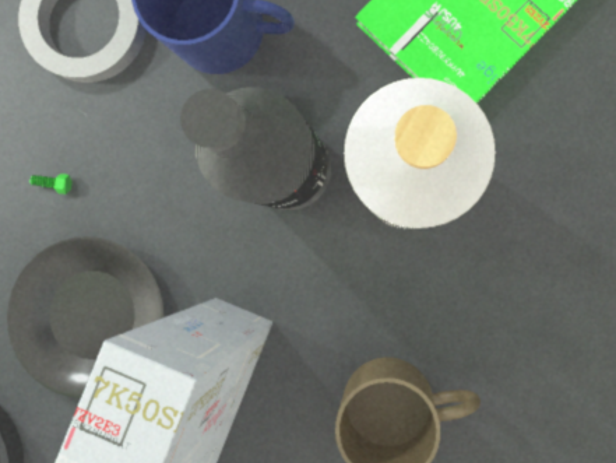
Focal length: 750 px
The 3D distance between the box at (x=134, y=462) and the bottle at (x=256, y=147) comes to 19 cm.
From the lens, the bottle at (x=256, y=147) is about 44 cm away.
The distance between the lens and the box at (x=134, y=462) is 42 cm.
